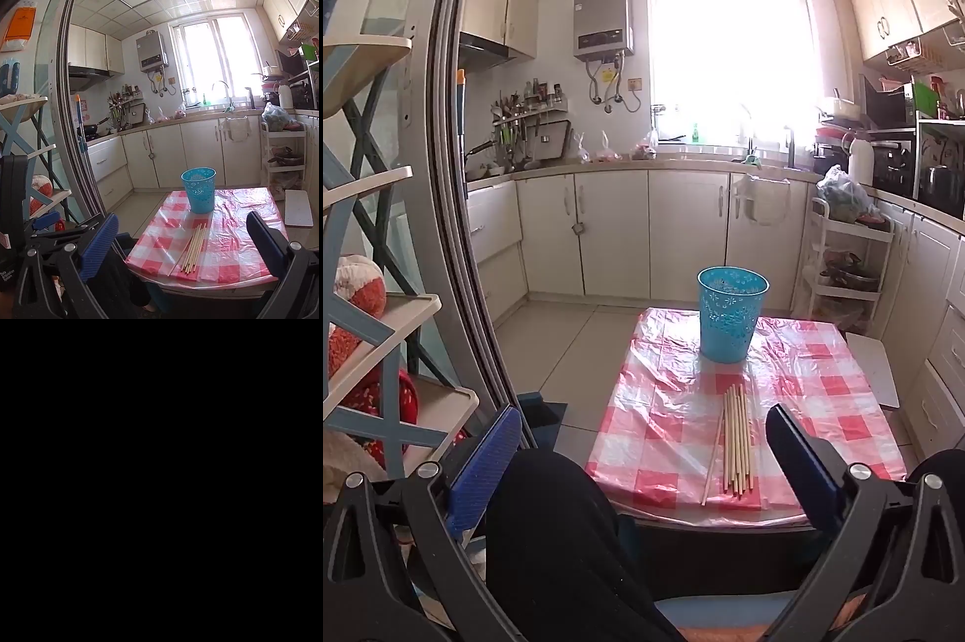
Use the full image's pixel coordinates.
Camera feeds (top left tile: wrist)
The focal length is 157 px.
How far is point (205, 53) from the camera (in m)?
1.632
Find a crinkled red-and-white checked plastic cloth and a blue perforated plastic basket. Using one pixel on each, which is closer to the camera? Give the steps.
Crinkled red-and-white checked plastic cloth: at (236, 244), depth ~ 42.6 cm
Blue perforated plastic basket: at (199, 189), depth ~ 57.3 cm
Depths: 42.6 < 57.3
Answer: crinkled red-and-white checked plastic cloth
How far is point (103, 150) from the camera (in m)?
1.396
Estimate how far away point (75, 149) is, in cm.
53.6
